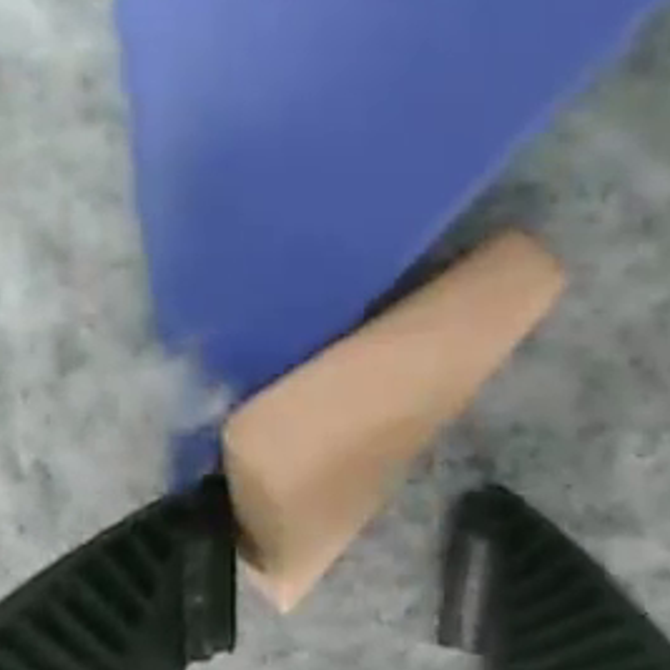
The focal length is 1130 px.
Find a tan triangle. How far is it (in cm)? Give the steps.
Position in the image: (324, 440)
Endpoints: (243, 535), (497, 237)
Span in pixels = √((497 − 243)² + (535 − 237)²) = 392 px
Physical span ≈ 4.0 cm
Distance from the camera = focal length × physical span ÷ span in pixels = 1130 × 4.0 ÷ 392 = 11.5 cm
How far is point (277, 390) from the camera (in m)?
0.109
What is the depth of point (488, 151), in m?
0.096
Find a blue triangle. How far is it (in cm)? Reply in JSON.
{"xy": [337, 101], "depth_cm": 9.5}
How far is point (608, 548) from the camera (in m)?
0.123
